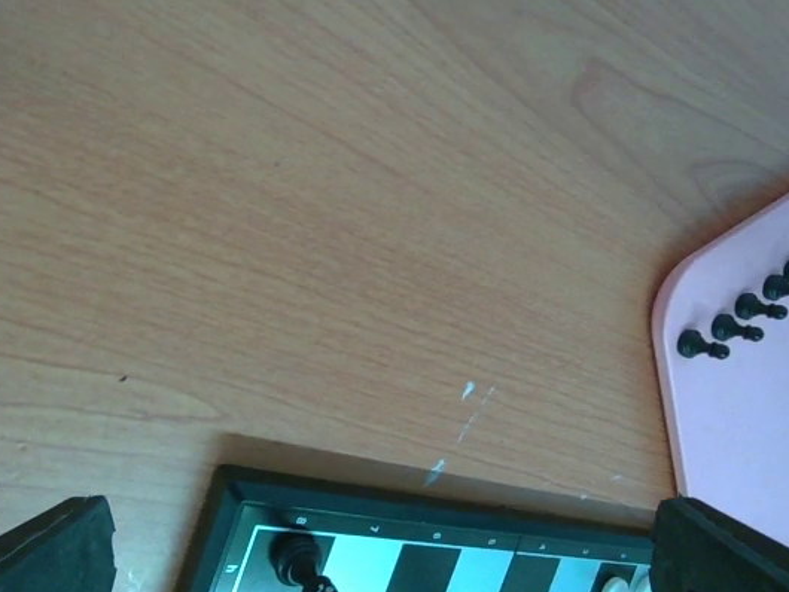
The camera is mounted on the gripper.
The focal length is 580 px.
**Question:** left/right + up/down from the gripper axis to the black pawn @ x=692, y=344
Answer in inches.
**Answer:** Right 6.5 in, down 2.6 in.

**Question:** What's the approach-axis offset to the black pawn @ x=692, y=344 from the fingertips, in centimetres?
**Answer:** Approximately 20.3 cm.

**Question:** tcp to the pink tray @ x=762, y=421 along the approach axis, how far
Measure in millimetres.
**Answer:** Approximately 240 mm.

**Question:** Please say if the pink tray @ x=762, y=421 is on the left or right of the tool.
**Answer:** Right.

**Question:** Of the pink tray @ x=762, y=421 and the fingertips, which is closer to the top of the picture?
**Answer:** The pink tray @ x=762, y=421.

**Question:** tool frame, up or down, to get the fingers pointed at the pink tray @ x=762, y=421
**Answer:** Down.

